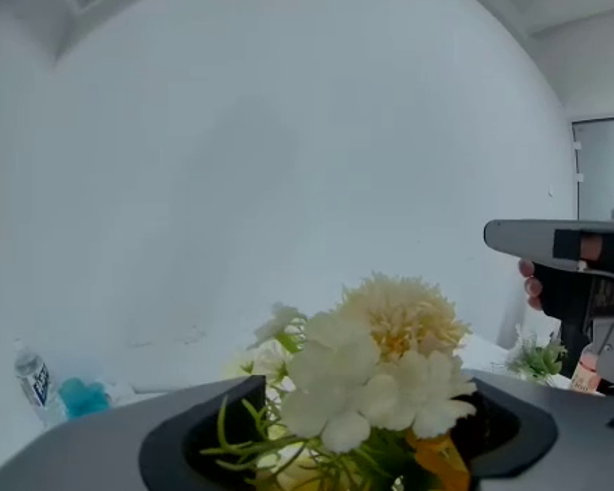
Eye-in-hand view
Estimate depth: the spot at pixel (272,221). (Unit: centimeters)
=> 45.3
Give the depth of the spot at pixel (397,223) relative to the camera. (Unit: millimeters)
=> 529
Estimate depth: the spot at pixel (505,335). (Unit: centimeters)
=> 77.2
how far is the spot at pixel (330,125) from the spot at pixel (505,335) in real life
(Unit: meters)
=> 1.314
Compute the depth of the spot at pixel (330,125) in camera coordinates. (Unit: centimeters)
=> 46.3
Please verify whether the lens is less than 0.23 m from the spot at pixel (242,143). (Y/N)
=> N.
